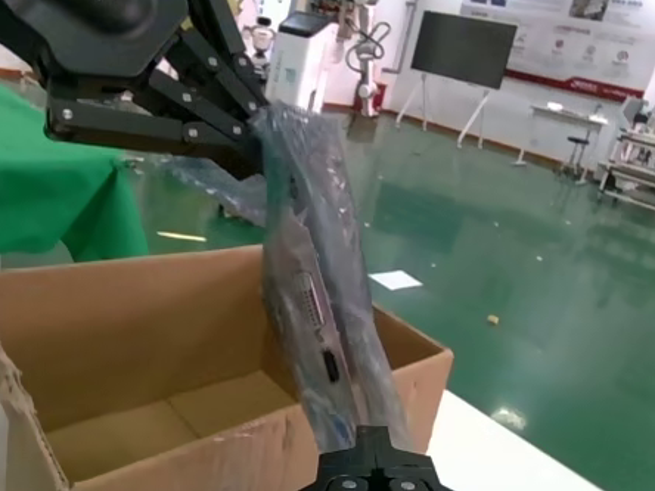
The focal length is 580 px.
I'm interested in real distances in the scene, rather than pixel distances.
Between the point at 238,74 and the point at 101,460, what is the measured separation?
388mm

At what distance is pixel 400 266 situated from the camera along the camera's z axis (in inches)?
125.51

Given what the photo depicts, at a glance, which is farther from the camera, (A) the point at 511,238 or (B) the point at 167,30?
(A) the point at 511,238

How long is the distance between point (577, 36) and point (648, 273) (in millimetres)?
3537

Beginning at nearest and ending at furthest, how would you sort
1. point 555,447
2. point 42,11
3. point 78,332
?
point 42,11, point 78,332, point 555,447

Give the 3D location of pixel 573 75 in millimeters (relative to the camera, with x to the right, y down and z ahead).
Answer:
(2827, -1954, 6518)

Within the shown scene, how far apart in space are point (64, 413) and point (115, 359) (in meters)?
0.064

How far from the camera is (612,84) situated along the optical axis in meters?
6.311

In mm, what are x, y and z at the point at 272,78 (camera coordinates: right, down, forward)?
(-308, -931, 3209)

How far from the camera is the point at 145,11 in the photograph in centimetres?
24.1

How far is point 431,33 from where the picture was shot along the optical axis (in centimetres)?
690.6

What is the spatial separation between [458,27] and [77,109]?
7.155m

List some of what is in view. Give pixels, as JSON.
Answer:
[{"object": "dark graphics card", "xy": [313, 314]}]

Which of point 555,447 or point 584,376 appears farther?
point 584,376

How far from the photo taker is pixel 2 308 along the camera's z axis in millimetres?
451

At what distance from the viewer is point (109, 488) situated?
11.23 inches

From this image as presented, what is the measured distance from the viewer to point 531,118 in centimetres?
681.2

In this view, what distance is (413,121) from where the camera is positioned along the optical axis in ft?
24.625
